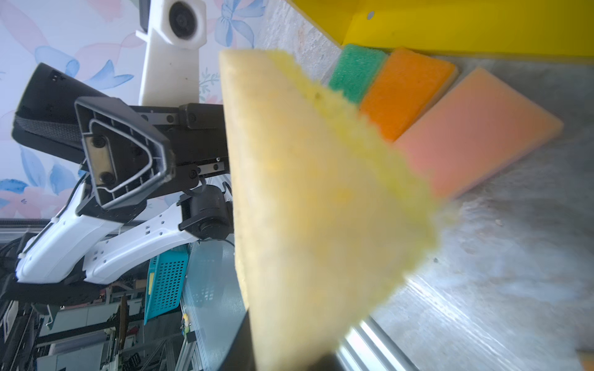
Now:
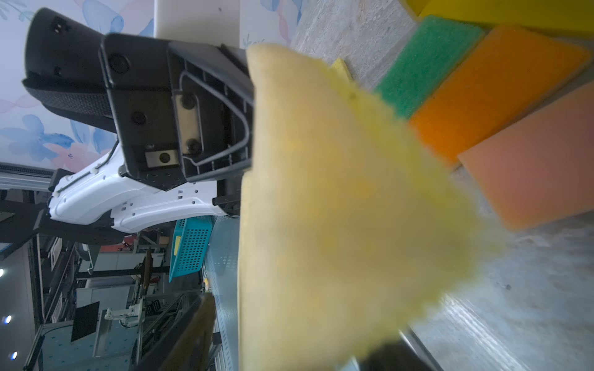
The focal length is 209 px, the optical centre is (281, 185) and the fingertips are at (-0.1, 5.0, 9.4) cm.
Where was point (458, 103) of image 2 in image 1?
[377, 111]
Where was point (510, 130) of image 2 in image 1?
[415, 127]
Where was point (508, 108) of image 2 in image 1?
[410, 111]
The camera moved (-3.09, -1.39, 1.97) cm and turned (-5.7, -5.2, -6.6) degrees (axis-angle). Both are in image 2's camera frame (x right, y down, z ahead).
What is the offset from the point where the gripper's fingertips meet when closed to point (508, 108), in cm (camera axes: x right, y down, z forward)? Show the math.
Same point in image 1: (410, 111)
Lens distortion: small
With the camera's turn undone = (410, 111) rotated by (5.7, 5.2, 6.6) degrees = (454, 99)
Shift in x = 454 - 508 = -54 px
Pixels from centre = 454 - 281 = 173 px
Depth = (focal length · move right - pixels from centre · move ahead) / shift = (209 · (-3.09) - 173 · 1.97) / (-54) = (-645.81 - 340.81) / (-54) = -986.62 / (-54) = 18.3 cm
Right of the camera ≈ 20.0 cm
Down from the camera ≈ -6.4 cm
Offset = (right, down, depth) - fingertips = (20.0, -6.4, 18.3) - (-0.1, 5.0, 9.4) = (20.1, -11.4, 8.9) cm
Between the fingers? no
